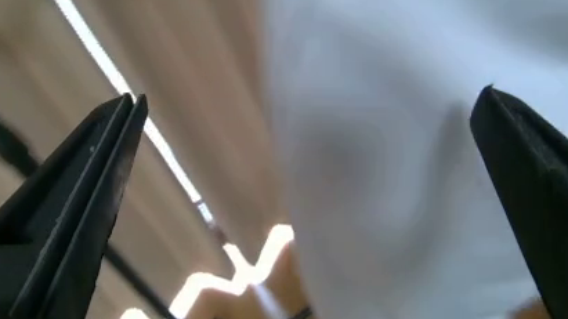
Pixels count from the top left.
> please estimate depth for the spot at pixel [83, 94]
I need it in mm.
Approx. 643 mm.
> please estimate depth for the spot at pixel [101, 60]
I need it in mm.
Approx. 619 mm.
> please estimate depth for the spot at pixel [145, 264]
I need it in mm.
Approx. 927 mm.
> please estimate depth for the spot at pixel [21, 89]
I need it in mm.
Approx. 621 mm.
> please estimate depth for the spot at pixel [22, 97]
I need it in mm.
Approx. 628 mm.
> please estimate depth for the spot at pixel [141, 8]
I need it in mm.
Approx. 609 mm.
